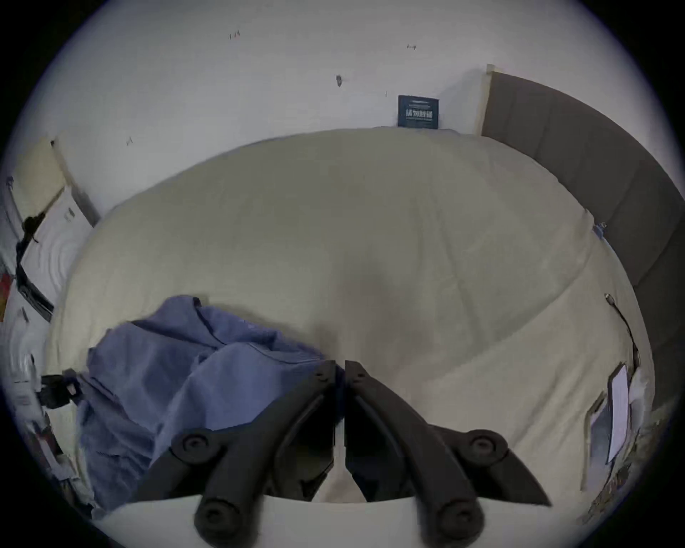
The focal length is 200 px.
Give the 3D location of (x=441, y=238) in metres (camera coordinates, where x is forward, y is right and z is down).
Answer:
(0.234, 0.125, -0.046)

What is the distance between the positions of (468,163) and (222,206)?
537 mm

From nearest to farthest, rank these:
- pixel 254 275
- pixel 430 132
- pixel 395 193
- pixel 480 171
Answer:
pixel 254 275 → pixel 395 193 → pixel 480 171 → pixel 430 132

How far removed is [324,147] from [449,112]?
605mm

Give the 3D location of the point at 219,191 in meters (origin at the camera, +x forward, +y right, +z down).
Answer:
(0.373, -0.275, -0.184)

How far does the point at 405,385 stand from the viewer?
0.148 metres

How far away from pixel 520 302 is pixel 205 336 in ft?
1.113

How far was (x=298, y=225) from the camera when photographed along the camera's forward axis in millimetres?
267

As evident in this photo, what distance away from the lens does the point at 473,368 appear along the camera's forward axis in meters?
0.146

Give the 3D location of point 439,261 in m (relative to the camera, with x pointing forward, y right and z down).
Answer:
(0.214, 0.110, -0.015)

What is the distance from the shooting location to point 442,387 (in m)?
0.142

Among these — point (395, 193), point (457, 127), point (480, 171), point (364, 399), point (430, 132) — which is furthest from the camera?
point (457, 127)

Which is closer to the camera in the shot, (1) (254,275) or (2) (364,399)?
(2) (364,399)

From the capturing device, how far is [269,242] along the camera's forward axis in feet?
0.831

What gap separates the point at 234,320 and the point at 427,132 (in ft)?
2.494

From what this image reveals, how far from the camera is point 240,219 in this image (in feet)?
0.957

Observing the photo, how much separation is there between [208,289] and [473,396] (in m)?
0.305

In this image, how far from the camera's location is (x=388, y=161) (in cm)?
37.4

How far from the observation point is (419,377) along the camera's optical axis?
0.150 m

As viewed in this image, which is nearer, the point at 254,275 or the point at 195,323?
the point at 195,323

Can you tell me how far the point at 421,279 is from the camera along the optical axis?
0.203 metres

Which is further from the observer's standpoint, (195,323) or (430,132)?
(430,132)

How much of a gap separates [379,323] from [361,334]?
2.0cm
